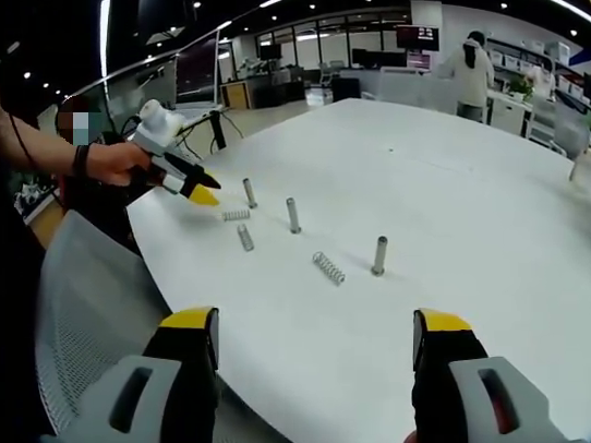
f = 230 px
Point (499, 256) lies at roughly 24.2 centimeters from the camera.
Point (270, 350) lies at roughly 22.0 centimeters from the camera.
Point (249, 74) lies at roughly 466.4 centimeters from the camera.
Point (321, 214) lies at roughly 38.4 centimeters from the camera.
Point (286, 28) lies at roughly 457.3 centimeters from the camera.
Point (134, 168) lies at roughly 30.0 centimeters from the camera.
